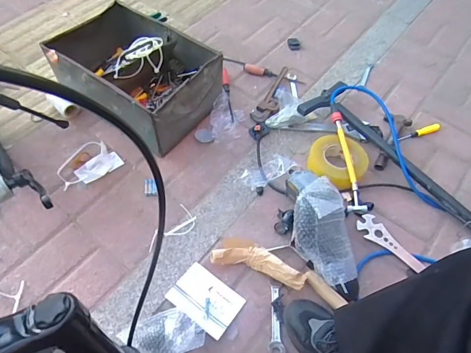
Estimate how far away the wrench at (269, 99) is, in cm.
106.7
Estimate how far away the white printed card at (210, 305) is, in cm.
75.5
